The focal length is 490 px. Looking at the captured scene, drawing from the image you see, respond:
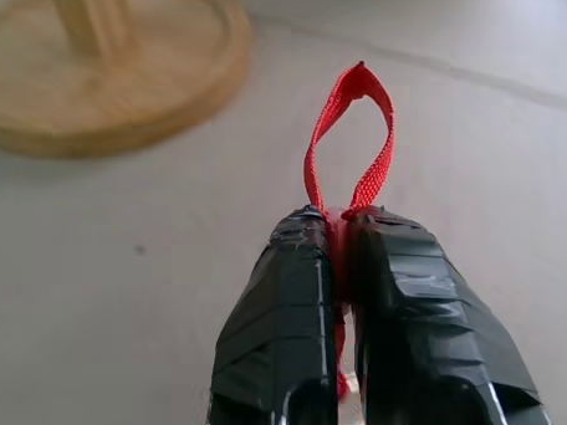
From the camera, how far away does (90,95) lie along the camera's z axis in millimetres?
193

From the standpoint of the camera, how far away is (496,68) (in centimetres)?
22.0

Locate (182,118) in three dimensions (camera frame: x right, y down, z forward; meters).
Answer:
(-0.040, -0.037, 0.192)

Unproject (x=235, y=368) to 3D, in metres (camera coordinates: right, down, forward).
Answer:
(-0.006, 0.019, 0.061)

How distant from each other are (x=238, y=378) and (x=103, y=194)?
133 millimetres

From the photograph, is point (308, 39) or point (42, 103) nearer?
point (42, 103)

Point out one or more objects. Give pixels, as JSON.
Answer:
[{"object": "red keychain", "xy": [348, 143]}]

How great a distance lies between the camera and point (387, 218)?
3.46 inches

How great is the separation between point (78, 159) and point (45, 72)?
1.78 inches

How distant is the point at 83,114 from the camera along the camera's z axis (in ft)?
0.607

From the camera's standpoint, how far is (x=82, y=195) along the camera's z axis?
176mm

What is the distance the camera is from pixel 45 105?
7.38 inches

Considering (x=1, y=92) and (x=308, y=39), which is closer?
(x=1, y=92)

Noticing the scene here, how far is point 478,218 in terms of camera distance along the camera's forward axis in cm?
16.4

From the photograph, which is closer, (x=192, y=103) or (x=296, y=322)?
(x=296, y=322)

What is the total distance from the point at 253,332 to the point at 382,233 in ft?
0.090

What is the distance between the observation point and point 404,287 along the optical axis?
0.066m

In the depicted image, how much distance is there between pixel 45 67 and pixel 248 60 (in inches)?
3.41
